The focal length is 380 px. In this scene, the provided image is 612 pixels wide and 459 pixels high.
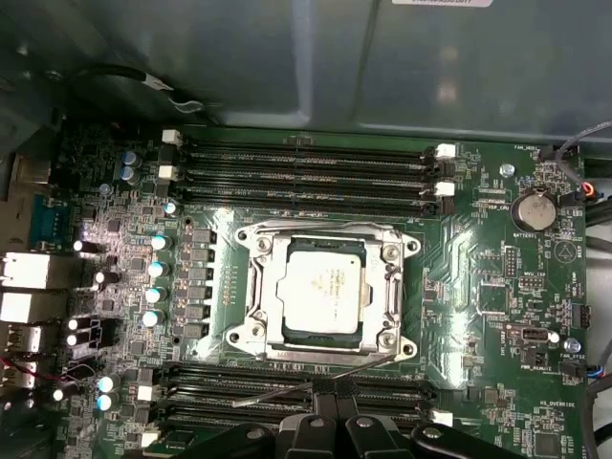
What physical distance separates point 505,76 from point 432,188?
6.3 centimetres

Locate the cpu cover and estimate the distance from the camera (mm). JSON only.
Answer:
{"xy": [259, 288], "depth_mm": 204}

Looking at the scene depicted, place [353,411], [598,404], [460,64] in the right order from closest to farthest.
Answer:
[353,411]
[460,64]
[598,404]

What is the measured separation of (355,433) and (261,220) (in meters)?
0.134

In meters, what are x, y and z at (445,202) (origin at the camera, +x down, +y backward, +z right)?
(-0.017, -0.195, 0.072)

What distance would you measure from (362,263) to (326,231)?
0.026 m

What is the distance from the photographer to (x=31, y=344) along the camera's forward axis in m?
0.194

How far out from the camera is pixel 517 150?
214mm

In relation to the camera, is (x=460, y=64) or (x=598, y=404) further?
(x=598, y=404)

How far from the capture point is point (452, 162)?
198 mm

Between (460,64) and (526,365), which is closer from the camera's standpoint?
(460,64)

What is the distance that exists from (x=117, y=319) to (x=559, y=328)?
0.243 metres

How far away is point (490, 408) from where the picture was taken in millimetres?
199

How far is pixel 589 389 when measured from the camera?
0.604ft

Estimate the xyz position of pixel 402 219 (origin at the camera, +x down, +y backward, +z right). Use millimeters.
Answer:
(-8, -211, 54)

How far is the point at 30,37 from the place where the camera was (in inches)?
5.84

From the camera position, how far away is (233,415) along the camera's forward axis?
0.648 ft

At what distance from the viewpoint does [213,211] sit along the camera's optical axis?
0.215 m
